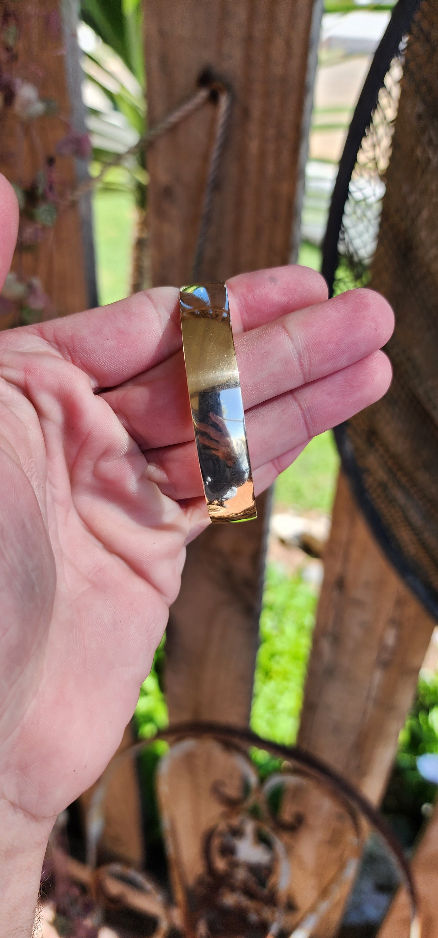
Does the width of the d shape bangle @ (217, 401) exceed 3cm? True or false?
False.

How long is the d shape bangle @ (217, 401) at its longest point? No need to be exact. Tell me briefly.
Approximately 6cm.

